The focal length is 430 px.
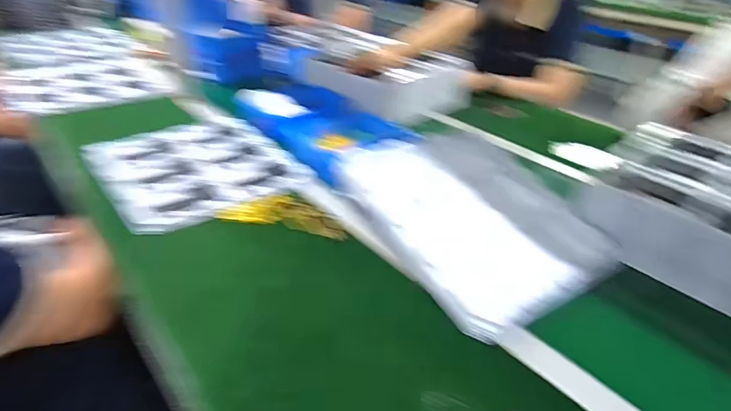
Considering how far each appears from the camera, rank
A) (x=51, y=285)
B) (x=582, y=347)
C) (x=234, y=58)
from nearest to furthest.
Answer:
(x=51, y=285)
(x=582, y=347)
(x=234, y=58)

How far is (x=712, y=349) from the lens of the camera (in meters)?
0.535

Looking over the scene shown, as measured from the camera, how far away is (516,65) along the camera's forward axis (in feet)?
4.277

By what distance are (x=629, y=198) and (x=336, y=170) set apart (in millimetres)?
425

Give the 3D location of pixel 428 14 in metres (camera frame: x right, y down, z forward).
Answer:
(0.210, -0.632, 1.420)

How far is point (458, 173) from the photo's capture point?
68.2 cm

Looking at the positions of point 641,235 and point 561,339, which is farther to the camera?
point 561,339

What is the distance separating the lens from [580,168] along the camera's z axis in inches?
29.75

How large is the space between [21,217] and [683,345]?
165.1cm

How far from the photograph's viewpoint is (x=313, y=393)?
1.411 feet

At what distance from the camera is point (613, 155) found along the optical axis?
0.741 meters

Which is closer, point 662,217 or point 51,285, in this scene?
point 51,285

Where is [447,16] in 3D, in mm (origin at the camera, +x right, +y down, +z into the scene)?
(259, -600, 1357)

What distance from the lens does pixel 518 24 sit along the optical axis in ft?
4.099

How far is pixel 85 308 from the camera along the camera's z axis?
529mm

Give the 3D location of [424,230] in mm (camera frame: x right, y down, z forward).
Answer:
(85, 36, 624)

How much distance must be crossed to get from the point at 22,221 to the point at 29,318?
1.044 meters

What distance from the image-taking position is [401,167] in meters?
0.681

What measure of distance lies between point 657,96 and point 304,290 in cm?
85.1

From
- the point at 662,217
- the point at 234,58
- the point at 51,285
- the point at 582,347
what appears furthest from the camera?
the point at 234,58

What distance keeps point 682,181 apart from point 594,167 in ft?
0.418

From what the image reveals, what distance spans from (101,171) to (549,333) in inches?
31.81

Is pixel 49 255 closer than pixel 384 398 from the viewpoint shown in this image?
No
